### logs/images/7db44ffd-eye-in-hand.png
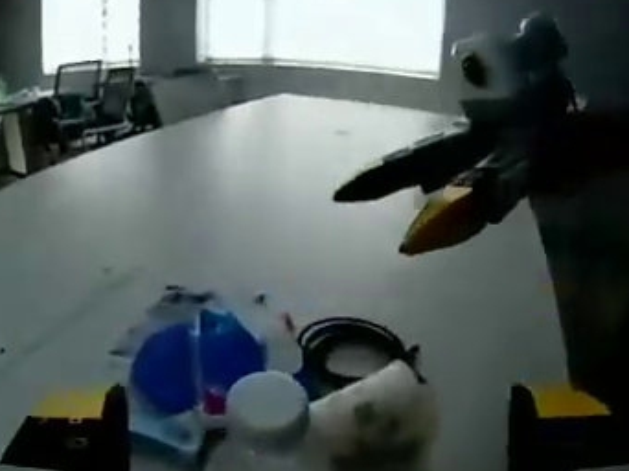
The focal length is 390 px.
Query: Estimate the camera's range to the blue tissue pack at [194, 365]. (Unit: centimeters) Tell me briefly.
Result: It's 35.4 centimeters away.
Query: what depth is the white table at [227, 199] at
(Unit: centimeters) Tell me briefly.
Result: Estimated at 68.4 centimeters.
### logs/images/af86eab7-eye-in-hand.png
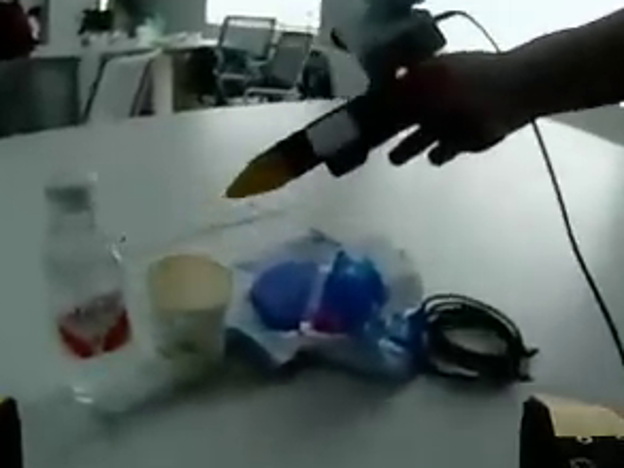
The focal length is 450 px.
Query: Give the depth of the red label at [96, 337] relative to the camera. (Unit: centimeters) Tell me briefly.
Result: It's 27.4 centimeters away.
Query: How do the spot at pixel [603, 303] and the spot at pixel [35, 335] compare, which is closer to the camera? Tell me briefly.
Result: The spot at pixel [35, 335], by the look of it.
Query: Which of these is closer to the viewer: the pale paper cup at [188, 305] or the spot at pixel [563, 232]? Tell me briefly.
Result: The pale paper cup at [188, 305] sits closer.
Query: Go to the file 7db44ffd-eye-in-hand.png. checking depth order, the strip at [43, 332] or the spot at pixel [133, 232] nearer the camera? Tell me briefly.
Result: I'd say the strip at [43, 332].
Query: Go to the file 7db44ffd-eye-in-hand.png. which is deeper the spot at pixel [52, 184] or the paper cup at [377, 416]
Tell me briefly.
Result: The spot at pixel [52, 184] is more distant.
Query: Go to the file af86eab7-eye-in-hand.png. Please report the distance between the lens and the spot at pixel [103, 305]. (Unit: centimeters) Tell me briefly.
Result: 26.7 centimeters, roughly.
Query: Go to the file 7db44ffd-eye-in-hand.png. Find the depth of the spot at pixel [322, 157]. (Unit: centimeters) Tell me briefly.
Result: Roughly 87.7 centimeters.
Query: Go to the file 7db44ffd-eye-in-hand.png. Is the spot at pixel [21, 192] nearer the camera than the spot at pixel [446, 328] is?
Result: No.
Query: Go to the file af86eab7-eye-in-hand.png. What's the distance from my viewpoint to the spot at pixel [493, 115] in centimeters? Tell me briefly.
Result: Estimated at 26.4 centimeters.
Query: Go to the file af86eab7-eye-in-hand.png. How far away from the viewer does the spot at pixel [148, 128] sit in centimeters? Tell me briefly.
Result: It's roughly 87.1 centimeters from the lens.
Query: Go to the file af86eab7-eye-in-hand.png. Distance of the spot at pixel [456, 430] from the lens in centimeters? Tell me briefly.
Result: It's roughly 30.3 centimeters from the lens.
